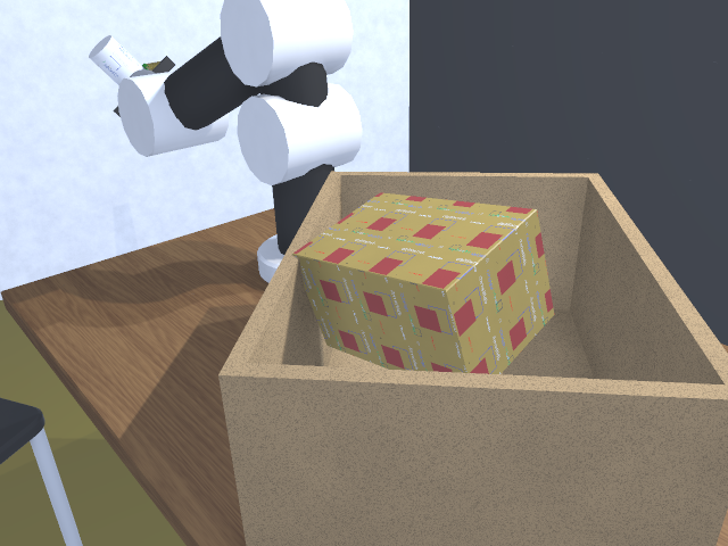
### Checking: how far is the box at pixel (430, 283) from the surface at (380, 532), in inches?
6.6

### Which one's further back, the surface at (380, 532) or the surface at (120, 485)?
surface at (120, 485)

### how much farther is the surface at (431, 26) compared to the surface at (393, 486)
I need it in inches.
30.3

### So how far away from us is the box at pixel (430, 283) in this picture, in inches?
16.2

